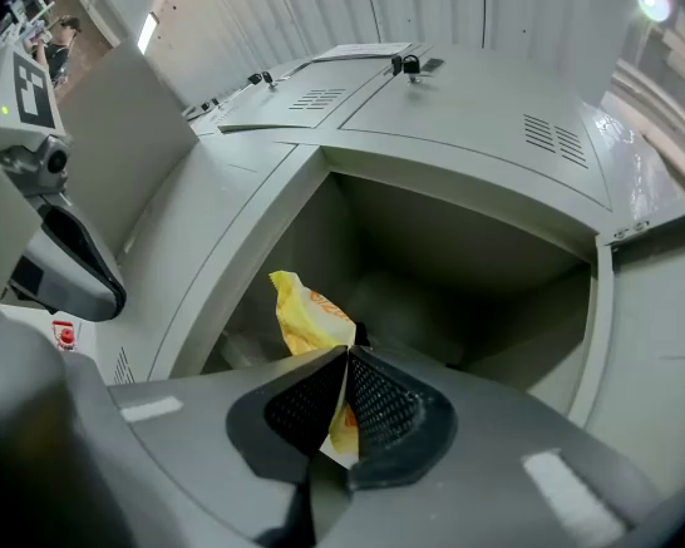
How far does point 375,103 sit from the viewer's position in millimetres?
162

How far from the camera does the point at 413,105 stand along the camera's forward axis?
0.144 metres

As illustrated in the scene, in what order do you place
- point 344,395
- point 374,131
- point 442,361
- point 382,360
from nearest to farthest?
point 382,360, point 344,395, point 374,131, point 442,361

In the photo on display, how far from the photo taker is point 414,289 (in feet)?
1.517

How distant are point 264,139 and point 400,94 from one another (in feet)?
0.571

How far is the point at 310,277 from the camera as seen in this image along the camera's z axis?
0.974ft

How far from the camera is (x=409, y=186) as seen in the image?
0.447 feet

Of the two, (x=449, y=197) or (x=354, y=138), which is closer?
(x=449, y=197)

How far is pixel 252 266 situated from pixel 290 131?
16.3 cm

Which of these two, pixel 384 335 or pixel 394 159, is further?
pixel 384 335

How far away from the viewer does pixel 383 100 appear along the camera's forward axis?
0.161 meters

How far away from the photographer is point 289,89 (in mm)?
242

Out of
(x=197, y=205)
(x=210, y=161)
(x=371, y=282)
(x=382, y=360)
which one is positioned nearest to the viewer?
(x=382, y=360)

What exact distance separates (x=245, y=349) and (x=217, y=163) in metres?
0.234

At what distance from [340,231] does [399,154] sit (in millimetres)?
189

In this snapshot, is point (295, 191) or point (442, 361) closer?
point (295, 191)

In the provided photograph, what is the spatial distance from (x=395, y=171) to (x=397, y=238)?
0.173 m

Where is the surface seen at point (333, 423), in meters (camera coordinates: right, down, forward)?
(-0.007, 0.096, 0.106)

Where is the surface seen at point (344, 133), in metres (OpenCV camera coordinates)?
(0.000, -0.134, 0.153)

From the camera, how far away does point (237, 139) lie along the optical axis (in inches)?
8.47

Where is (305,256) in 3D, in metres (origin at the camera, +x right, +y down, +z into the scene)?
(-0.052, -0.024, 0.262)

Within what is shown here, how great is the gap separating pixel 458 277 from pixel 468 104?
263 mm

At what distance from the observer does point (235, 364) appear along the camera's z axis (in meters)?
0.171
